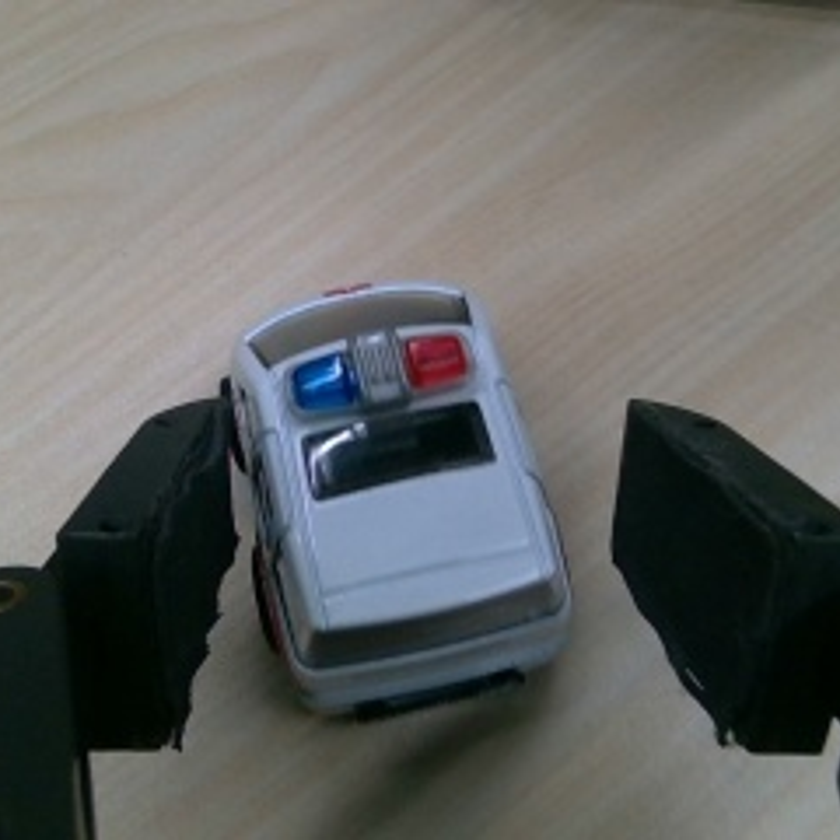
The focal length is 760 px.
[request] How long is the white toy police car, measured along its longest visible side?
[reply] 2.2 in.
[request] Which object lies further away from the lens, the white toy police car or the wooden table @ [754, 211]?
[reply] The wooden table.
